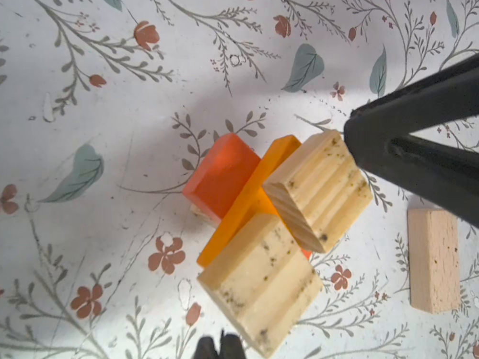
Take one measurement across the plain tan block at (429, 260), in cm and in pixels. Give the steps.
Physical size ≈ 3.3 cm
Edges: (409, 261), (459, 260)
Size in the image = sqrt((459 - 409)^2 + (261 - 260)^2) = 50 px
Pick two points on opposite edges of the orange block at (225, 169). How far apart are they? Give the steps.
Physical size ≈ 3.1 cm
Edges: (199, 209), (244, 142)
Size in the image = sqrt((244 - 199)^2 + (209 - 142)^2) = 81 px
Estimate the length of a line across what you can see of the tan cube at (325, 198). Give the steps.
Physical size ≈ 3.2 cm
Edges: (295, 151), (346, 231)
Size in the image = sqrt((346 - 295)^2 + (231 - 151)^2) = 95 px
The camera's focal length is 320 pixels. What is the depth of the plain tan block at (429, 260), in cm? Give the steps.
Distance from the camera = focal length * physical size / size in the image = 320 * 3.3 / 50 = 21.1 cm
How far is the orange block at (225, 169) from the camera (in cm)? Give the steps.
Distance from the camera = focal length * physical size / size in the image = 320 * 3.1 / 81 = 12.2 cm
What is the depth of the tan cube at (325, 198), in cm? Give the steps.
Distance from the camera = focal length * physical size / size in the image = 320 * 3.2 / 95 = 10.8 cm
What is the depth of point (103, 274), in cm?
13.6
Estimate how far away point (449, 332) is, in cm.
22.6
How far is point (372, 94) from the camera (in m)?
0.207
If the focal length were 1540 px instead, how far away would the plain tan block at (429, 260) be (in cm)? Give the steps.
Distance from the camera = focal length * physical size / size in the image = 1540 * 3.3 / 50 = 101.6 cm
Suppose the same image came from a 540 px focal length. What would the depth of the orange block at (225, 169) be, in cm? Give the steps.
Distance from the camera = focal length * physical size / size in the image = 540 * 3.1 / 81 = 20.7 cm
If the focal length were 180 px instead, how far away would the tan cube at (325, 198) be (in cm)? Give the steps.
Distance from the camera = focal length * physical size / size in the image = 180 * 3.2 / 95 = 6.1 cm
